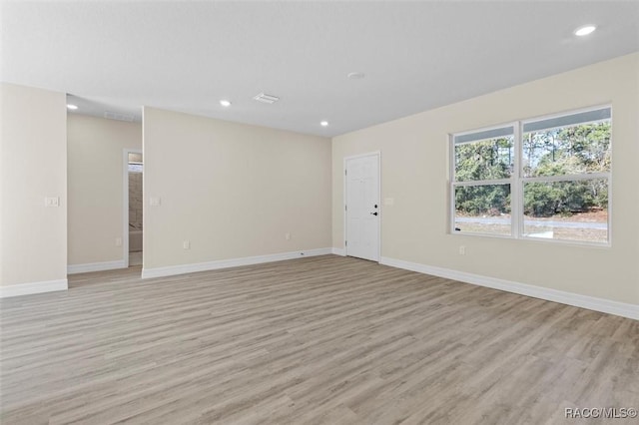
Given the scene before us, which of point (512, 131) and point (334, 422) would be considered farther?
point (512, 131)

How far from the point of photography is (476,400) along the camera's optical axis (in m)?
1.72

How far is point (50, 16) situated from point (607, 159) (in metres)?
5.46

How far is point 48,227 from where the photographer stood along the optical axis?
12.9 feet

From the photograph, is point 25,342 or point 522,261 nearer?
point 25,342

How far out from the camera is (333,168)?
685 cm

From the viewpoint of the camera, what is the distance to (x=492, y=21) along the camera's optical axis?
2398 mm

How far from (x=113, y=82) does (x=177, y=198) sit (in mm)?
1892

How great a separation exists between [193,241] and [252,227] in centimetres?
112

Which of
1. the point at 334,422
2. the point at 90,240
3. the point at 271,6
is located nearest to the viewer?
the point at 334,422

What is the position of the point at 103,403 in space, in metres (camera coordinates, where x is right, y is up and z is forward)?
(-1.27, -1.12, 1.69)

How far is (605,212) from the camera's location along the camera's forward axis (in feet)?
10.4

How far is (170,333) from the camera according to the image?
2.61 metres

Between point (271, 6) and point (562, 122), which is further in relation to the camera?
point (562, 122)

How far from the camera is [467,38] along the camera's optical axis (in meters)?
2.64

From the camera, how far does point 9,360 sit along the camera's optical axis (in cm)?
216

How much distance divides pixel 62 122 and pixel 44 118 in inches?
7.2

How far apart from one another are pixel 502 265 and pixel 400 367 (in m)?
2.69

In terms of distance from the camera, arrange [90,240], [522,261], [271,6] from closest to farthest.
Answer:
[271,6], [522,261], [90,240]

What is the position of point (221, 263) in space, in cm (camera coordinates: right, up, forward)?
(-181, -95, 531)

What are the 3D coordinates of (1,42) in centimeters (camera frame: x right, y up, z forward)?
(-296, 159, 269)

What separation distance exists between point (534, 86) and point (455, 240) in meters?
2.26

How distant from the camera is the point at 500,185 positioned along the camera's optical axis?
13.3 feet
